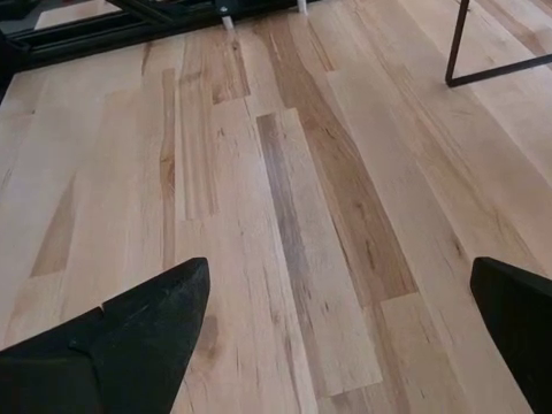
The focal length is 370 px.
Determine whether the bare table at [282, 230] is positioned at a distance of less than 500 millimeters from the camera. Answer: yes
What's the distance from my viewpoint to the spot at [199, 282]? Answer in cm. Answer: Roughly 10.1 centimeters.
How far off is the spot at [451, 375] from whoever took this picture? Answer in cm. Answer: About 22.2 centimeters.
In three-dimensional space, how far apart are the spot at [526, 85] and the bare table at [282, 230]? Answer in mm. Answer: My estimate is 289 millimeters.
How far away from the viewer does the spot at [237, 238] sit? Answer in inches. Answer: I'd estimate 12.5 inches.
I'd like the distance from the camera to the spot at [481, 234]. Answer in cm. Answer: Around 27.1 centimeters.
